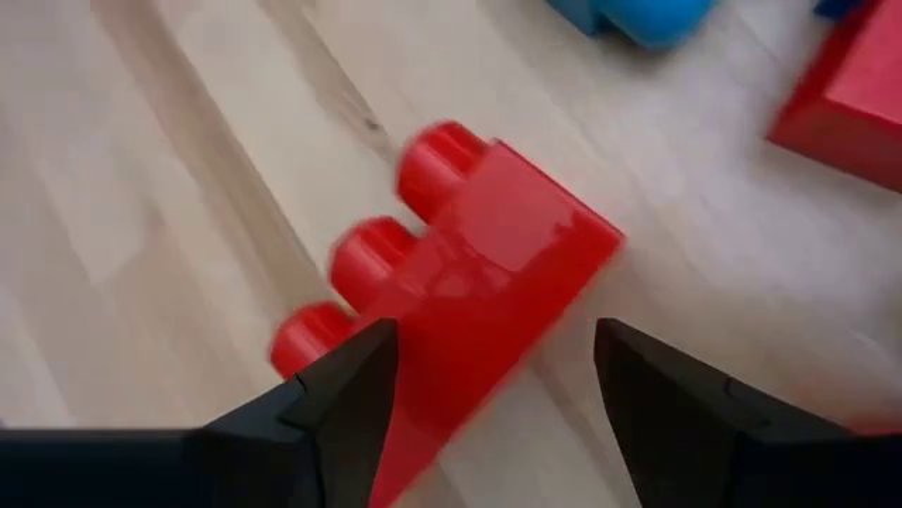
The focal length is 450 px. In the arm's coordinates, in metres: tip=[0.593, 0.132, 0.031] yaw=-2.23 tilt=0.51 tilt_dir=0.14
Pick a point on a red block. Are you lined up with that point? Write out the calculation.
Red block: at (479, 268)
Going straight down, the gripper lands at: (496, 333)
Offset right in the picture ≈ -0.002 m
Offset up in the picture ≈ 0.016 m
Picture right, in the arm's axes = (cos(yaw), sin(yaw)) = (cos(-2.23), sin(-2.23)) = (-0.612, -0.790)
Picture up, in the arm's axes = (-sin(yaw), cos(yaw)) = (0.790, -0.612)
Move = offset right × picture right + offset up × picture up = -0.002 × (-0.612, -0.790) + 0.016 × (0.790, -0.612) = (0.014, -0.008) m
Target = tip + move = (0.593, 0.132) + (0.014, -0.008) = (0.607, 0.124) m
Length of the move = √(0.014² + (-0.008)²) = 0.016 m
Lined up (within 0.02 m)? 0.016 < 0.02, so yes
